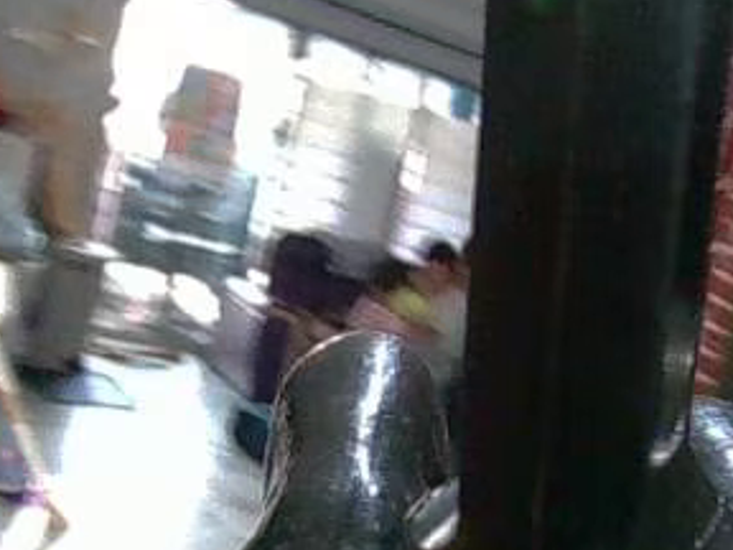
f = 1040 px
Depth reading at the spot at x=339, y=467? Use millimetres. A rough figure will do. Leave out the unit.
74
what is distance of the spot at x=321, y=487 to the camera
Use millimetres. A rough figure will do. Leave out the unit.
71
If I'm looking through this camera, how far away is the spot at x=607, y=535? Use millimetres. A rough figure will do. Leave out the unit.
58
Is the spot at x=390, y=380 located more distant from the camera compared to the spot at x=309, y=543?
Yes.
